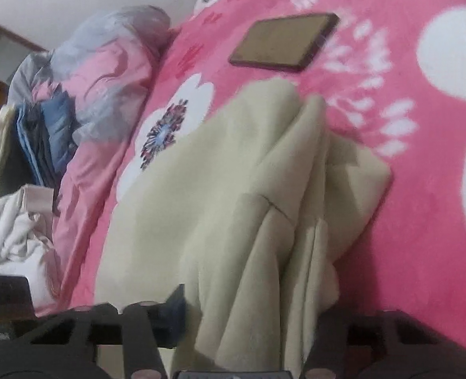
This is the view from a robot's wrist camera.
Between the dark phone at pixel (284, 43) and the garment at pixel (196, 183), which is nearer the lens?

The garment

How far does point (411, 159) lie from the point of view of this shot?

13.5 centimeters

Guess how far point (24, 191) is from the lens.

50.1 centimeters

